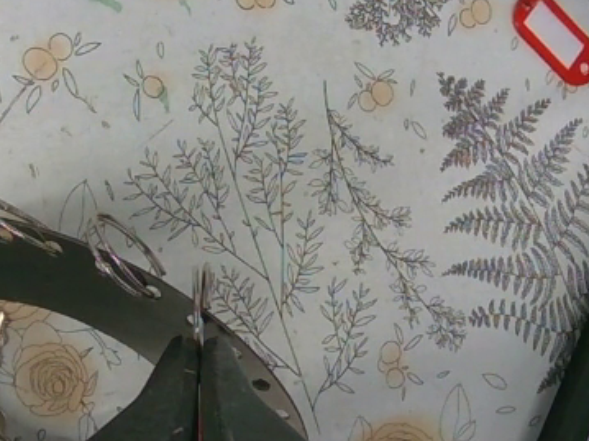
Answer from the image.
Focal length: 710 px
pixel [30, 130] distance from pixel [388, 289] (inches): 6
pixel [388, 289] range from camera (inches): 12
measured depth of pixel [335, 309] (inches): 11
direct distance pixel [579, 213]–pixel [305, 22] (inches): 6
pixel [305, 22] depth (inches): 11
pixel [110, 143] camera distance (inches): 10
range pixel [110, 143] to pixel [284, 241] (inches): 3
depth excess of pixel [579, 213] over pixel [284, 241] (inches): 2
